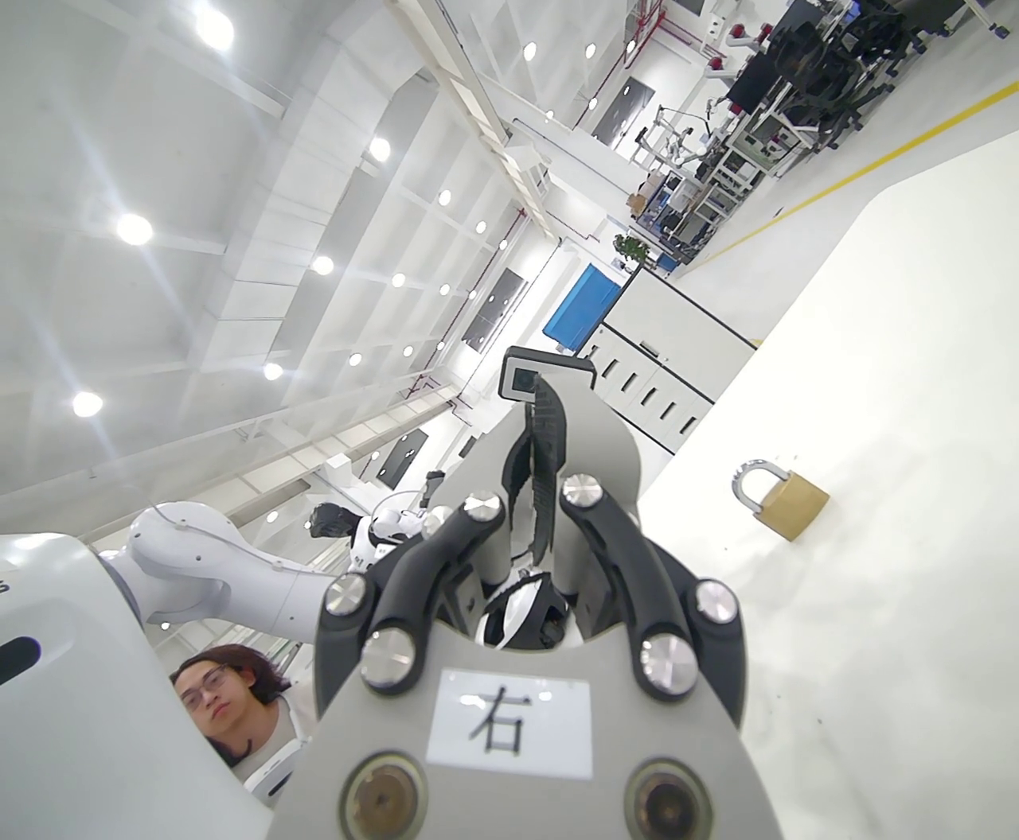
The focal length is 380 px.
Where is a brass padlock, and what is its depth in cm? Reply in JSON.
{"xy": [794, 503], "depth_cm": 26.3}
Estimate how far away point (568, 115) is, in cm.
575.6
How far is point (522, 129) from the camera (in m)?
4.607
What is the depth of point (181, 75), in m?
2.136
